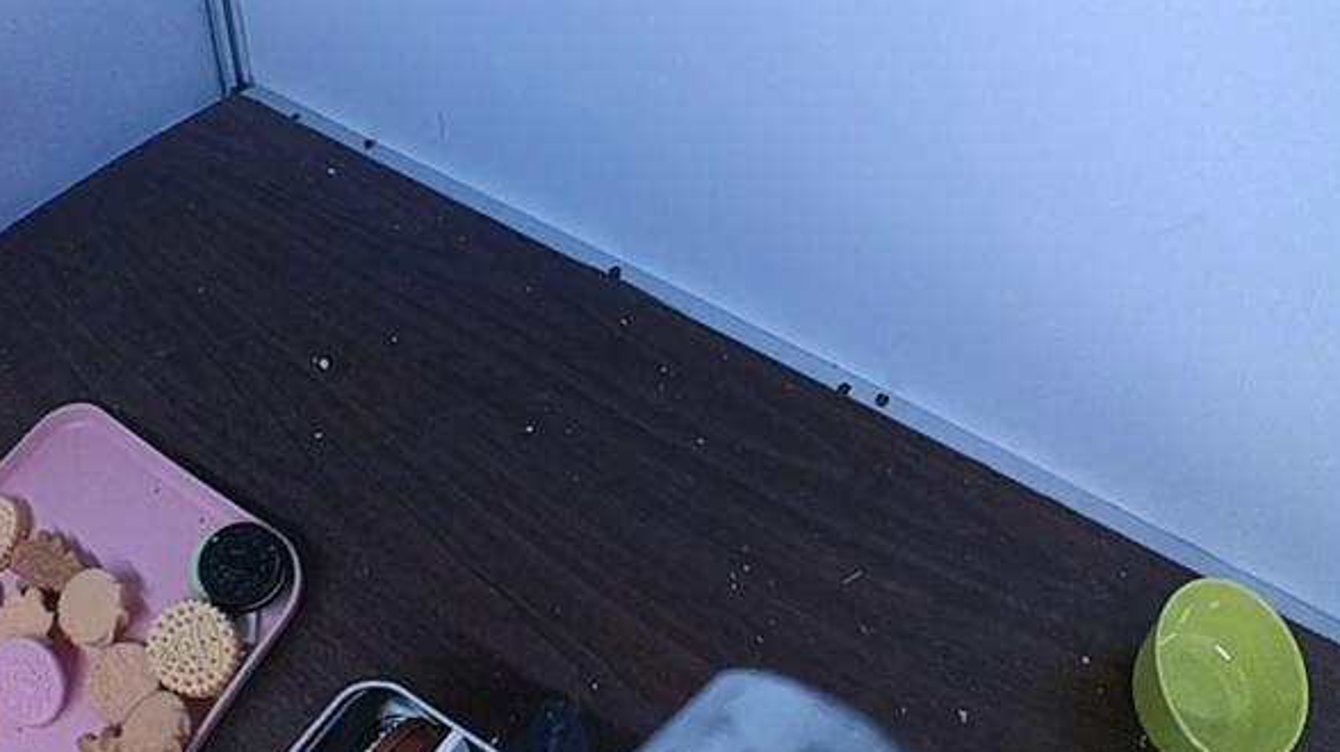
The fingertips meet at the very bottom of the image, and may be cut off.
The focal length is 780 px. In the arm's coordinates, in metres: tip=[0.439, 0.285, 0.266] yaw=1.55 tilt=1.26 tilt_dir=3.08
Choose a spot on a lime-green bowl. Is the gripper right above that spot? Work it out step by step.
Lime-green bowl: at (1220, 673)
Spot straight below the gripper: below the image
Error right in the image ≈ 0.341 m
Error up in the image ≈ 0.087 m
Image right, in the arm's axes = (cos(yaw), sin(yaw)) = (cos(1.55), sin(1.55)) = (0.021, 1.000)
Image up, in the arm's axes = (-sin(yaw), cos(yaw)) = (-1.000, 0.021)
Move = error right × image right + error up × image up = 0.341 × (0.021, 1.000) + 0.087 × (-1.000, 0.021) = (-0.080, 0.343) m
New position = tip + move = (0.439, 0.285) + (-0.080, 0.343) = (0.359, 0.628) m
Distance to move = √((-0.080)² + 0.343²) = 0.352 m
Lined up (within 0.02 m)? 0.352 ≥ 0.02, so no
